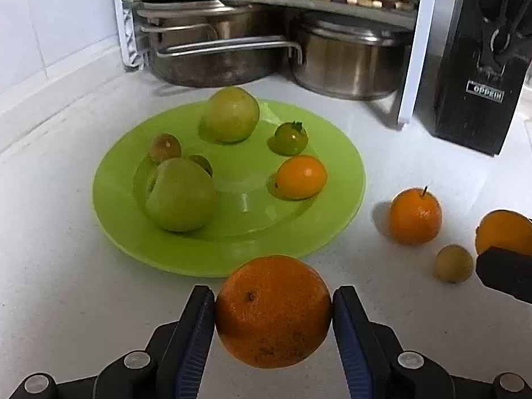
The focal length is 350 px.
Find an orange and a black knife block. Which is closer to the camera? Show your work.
Orange: at (272, 308), depth: about 10.7 cm
Black knife block: at (503, 12), depth: about 22.8 cm
Compare the depths: 10.7 < 22.8
Closer to the camera: orange
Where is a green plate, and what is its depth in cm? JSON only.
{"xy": [253, 223], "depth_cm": 24.9}
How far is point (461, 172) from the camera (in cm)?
31.0
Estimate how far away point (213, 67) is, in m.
0.402
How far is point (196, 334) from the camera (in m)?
0.092
